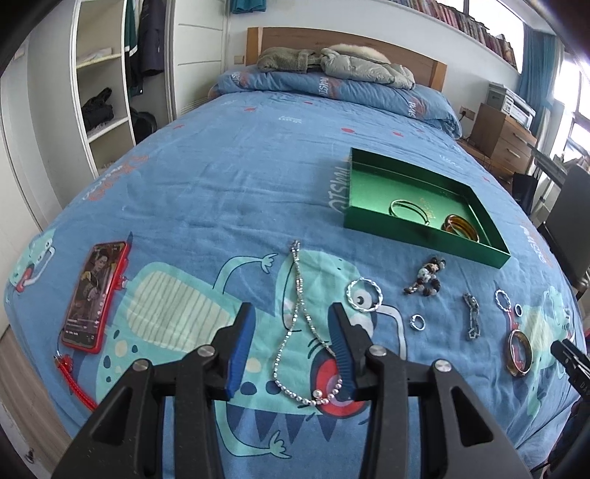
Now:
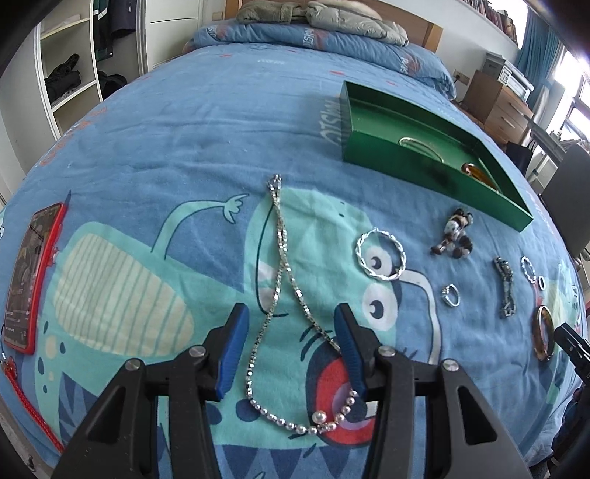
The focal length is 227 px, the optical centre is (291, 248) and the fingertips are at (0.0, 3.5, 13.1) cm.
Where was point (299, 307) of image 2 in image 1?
[308, 326]
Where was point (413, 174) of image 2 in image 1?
[397, 234]
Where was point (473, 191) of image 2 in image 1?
[450, 242]
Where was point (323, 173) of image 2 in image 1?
[328, 238]
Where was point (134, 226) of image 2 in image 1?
[197, 270]
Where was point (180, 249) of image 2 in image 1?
[233, 288]
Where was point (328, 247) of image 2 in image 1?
[328, 290]
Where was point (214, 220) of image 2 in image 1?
[255, 270]
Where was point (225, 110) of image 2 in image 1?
[256, 179]
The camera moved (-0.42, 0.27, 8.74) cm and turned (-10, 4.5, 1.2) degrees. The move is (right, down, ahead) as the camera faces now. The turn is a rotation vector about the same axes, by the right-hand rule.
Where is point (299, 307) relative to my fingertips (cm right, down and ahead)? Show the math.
Same point in image 1: (308, 326)
Lens distortion: too large to triangulate
Depth by eye ~ 12.9 cm
Right of the camera ~ 0.5 cm
Down from the camera ~ 3.5 cm
From the fingertips = (right, down, depth) - fingertips = (0.5, 3.5, 12.9) - (0.0, 3.5, 13.1) = (0.5, 0.0, -0.2) cm
Would the fingertips close on that exact spot? yes
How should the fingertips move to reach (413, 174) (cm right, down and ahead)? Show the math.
Same point in image 1: (397, 234)
Lens distortion: too large to triangulate
Depth by eye ~ 19.3 cm
Right of the camera ~ 12.0 cm
Down from the camera ~ -7.3 cm
From the fingertips = (right, down, depth) - fingertips = (12.0, -7.3, 19.3) - (0.0, 3.5, 13.1) = (12.0, -10.8, 6.2) cm
Would the fingertips close on that exact spot? no
